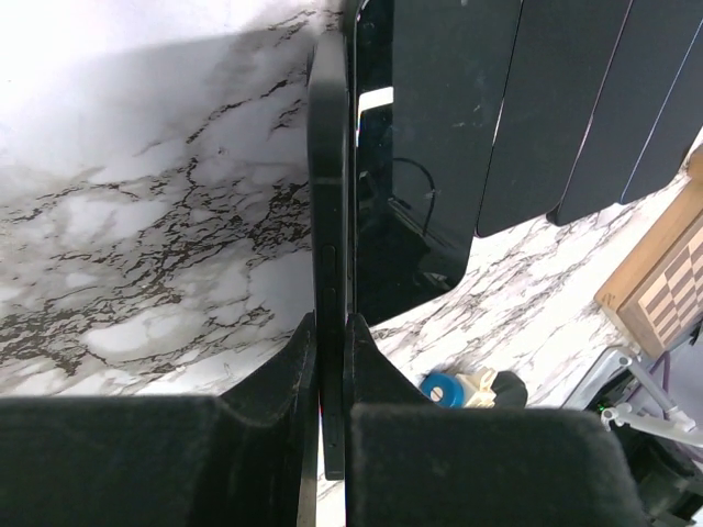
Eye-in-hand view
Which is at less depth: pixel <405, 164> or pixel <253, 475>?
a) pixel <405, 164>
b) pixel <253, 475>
b
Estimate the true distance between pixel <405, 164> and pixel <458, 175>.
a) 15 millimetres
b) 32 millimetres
b
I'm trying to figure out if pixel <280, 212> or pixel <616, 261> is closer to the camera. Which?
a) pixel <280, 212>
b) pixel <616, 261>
a
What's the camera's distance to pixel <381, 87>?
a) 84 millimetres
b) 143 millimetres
b
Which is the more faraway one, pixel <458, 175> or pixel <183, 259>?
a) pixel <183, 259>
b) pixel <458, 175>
b
